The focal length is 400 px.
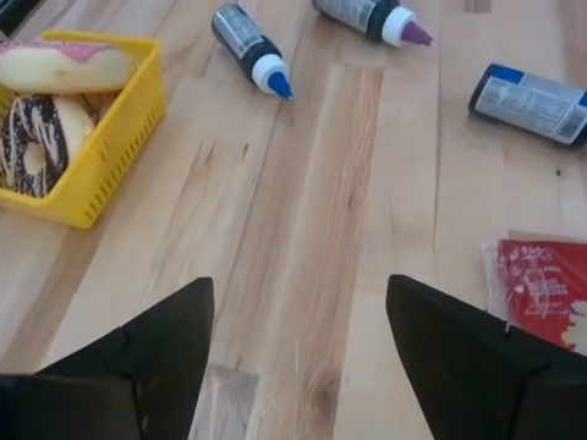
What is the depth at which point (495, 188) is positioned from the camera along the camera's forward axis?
27.1 centimetres

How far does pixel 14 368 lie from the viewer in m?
0.228

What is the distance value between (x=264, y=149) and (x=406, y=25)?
157 mm

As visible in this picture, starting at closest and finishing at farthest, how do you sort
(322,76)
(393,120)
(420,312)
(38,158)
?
1. (420,312)
2. (38,158)
3. (393,120)
4. (322,76)

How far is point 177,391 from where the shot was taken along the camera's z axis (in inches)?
2.93

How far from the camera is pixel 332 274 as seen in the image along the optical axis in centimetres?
24.6

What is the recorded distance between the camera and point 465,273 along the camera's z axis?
24.1 centimetres

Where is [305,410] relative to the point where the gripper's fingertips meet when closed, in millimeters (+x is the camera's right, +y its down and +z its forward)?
(3, 80, 97)

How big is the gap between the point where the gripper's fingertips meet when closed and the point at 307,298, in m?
0.133

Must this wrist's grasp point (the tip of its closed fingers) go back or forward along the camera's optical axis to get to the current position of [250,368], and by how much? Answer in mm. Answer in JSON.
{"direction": "forward", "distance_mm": 110}

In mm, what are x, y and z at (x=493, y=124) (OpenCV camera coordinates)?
(147, -71, 300)

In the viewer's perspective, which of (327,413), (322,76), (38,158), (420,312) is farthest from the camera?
(322,76)

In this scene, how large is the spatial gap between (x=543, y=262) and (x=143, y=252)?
0.798ft

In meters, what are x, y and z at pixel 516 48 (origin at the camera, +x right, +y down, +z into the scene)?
(0.186, -0.144, 0.342)

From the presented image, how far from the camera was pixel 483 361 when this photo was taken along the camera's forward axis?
0.225 feet

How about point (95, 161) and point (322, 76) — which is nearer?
point (95, 161)

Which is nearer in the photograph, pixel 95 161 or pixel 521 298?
pixel 521 298

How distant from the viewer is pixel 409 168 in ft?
0.934

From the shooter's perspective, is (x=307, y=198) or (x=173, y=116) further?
(x=173, y=116)

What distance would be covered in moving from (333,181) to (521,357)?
22.5 centimetres

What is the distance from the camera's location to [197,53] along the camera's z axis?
1.233 ft

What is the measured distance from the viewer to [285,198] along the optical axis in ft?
0.914

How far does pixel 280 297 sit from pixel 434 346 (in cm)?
16.3

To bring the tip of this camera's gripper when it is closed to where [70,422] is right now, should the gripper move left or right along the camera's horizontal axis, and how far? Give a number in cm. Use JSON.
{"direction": "left", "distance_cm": 2.7}

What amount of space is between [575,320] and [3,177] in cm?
39.1

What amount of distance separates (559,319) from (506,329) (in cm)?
16.8

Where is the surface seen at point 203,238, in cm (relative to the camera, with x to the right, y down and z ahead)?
(-6.1, 1.3, 26.7)
